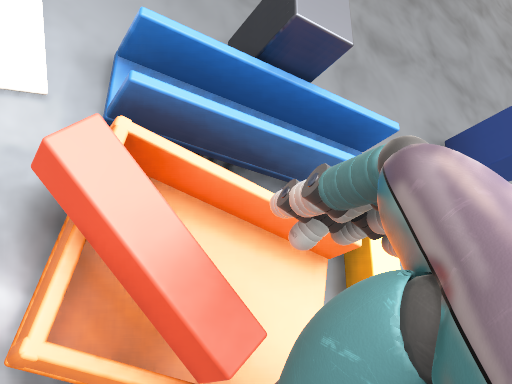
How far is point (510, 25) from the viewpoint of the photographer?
2.517 ft

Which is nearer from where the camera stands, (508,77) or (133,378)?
(133,378)

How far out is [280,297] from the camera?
1.028 ft

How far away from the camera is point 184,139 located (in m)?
0.310

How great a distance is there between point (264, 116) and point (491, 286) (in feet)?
0.966

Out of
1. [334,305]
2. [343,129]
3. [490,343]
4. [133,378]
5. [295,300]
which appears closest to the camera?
[490,343]

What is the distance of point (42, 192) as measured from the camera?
0.260 m

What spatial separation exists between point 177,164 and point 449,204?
193 mm

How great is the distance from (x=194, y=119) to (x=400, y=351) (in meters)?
0.222

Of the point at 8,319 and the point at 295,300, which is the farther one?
the point at 295,300

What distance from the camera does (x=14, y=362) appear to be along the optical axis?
0.671 feet

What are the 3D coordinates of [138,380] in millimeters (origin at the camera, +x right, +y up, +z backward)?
(-52, -84, -211)

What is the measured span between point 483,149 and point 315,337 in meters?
0.430

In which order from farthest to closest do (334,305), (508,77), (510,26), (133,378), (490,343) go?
(510,26) → (508,77) → (133,378) → (334,305) → (490,343)

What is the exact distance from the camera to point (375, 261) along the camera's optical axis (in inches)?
13.43

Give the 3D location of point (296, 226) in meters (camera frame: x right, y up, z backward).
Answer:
(0.019, -0.016, -0.221)

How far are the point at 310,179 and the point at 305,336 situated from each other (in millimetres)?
85

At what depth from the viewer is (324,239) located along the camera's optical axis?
323 mm

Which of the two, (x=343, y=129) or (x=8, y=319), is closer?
(x=8, y=319)

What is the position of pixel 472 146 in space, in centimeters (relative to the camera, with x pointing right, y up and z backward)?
(22.0, 4.6, -48.3)

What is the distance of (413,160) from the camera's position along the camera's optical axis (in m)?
0.123

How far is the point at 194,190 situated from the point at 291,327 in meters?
0.109

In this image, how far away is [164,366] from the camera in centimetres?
25.5
